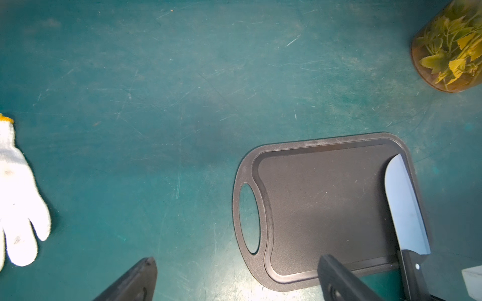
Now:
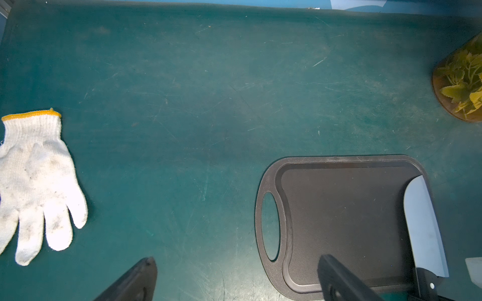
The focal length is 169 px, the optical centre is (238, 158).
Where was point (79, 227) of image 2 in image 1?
[43, 239]
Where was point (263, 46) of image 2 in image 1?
[232, 28]
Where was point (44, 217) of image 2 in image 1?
[3, 232]
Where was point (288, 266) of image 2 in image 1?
[270, 258]
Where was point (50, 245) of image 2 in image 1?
[13, 261]
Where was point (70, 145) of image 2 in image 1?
[27, 152]
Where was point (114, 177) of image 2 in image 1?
[78, 183]
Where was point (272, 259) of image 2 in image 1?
[253, 253]
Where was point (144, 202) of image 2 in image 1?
[113, 205]
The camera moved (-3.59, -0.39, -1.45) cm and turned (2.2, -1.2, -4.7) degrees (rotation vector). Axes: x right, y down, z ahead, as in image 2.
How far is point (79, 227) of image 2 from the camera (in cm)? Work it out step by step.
Same point in image 1: (43, 239)
Lens distortion: small, but non-square pixels can throw off triangulation
Estimated depth ≈ 23.7 cm
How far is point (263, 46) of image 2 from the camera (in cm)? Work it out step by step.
Same point in image 1: (232, 28)
Lens distortion: small, but non-square pixels can throw off triangulation
Estimated depth ≈ 32.8 cm
